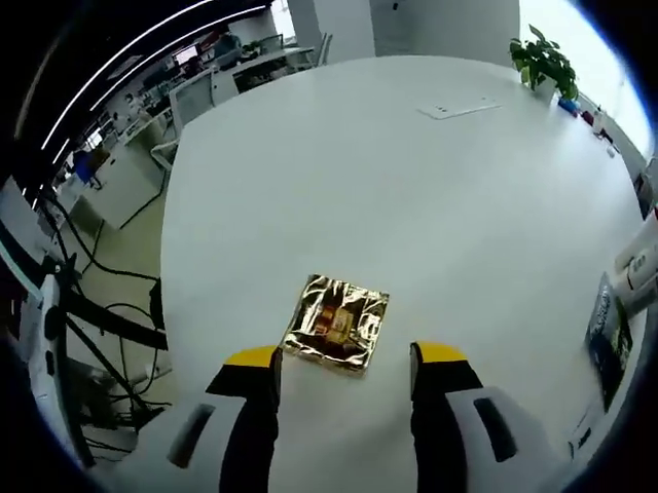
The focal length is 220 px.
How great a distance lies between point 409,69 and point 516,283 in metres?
0.700

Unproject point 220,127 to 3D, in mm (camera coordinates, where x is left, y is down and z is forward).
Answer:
(261, -274, 401)

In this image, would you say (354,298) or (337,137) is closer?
(354,298)

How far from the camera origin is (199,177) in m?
0.291

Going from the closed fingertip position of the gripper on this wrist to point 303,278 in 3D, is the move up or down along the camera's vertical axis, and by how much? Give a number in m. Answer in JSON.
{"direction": "up", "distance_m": 0.024}

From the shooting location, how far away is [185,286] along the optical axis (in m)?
0.185

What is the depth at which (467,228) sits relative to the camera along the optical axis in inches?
6.67

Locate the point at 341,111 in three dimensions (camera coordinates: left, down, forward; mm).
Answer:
(-15, -233, 325)

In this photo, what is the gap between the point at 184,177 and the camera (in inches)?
12.08

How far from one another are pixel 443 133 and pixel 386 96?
0.175 metres

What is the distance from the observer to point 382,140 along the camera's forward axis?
0.257m

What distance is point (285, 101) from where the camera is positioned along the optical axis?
1.344ft

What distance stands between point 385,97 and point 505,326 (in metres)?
0.422

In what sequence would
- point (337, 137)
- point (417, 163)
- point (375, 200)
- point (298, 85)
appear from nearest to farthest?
point (375, 200), point (417, 163), point (337, 137), point (298, 85)

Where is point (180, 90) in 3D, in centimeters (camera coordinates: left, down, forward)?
(89.0, -90.5, 77.8)

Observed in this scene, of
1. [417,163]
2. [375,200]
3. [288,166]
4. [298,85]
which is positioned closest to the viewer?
[375,200]

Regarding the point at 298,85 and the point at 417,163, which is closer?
the point at 417,163

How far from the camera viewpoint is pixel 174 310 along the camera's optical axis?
0.171 m

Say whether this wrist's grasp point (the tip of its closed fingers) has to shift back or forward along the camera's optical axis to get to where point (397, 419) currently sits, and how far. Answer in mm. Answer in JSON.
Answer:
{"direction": "back", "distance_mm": 21}

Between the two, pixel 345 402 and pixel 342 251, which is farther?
pixel 342 251

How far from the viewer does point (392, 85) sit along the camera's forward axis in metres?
0.387

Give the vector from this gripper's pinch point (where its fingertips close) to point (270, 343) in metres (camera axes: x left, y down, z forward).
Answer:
(0.044, 0.022, 0.021)

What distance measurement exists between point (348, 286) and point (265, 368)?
0.088m

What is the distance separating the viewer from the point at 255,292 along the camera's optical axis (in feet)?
0.558

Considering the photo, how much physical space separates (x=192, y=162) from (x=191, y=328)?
322 millimetres

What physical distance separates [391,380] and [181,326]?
0.189 m

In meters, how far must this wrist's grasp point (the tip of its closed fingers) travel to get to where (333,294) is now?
0.033
